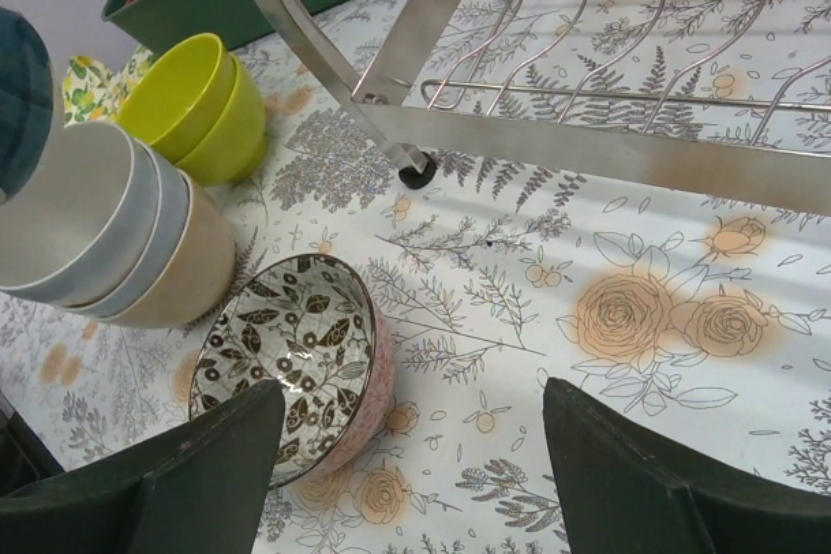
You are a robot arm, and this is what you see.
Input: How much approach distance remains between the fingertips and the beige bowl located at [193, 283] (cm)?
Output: 16.1 cm.
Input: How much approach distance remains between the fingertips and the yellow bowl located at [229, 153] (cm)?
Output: 26.8 cm.
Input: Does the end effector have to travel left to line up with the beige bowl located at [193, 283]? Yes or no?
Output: Yes.
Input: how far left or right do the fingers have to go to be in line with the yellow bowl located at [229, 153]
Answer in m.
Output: Should be 0.138 m to the left.
